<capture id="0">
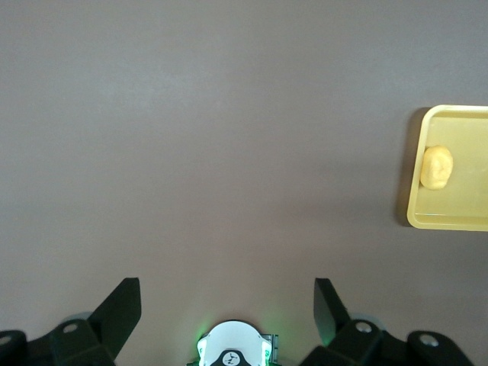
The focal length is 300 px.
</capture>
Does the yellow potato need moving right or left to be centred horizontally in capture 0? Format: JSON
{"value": "left"}
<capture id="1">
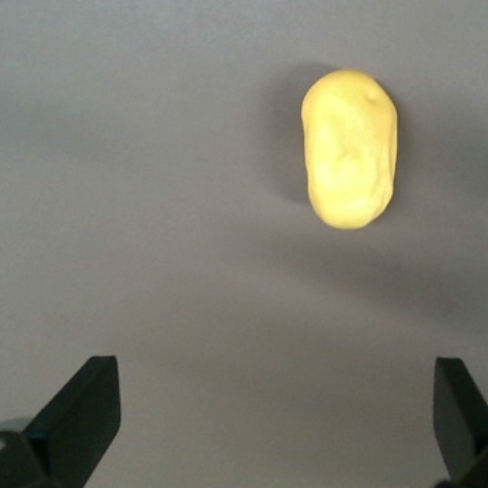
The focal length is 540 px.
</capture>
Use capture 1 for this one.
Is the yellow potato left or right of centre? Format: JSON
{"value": "right"}
